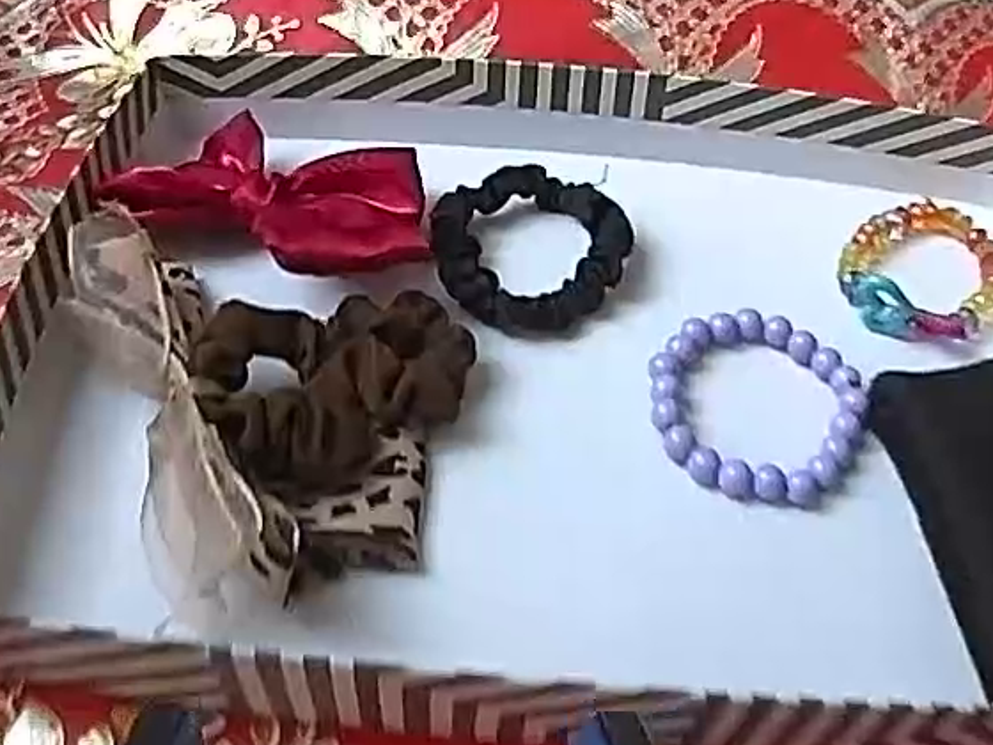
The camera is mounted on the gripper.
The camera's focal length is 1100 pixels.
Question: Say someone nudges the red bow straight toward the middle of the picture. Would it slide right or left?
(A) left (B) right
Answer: (B)

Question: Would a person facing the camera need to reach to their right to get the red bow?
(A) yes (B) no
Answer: (A)

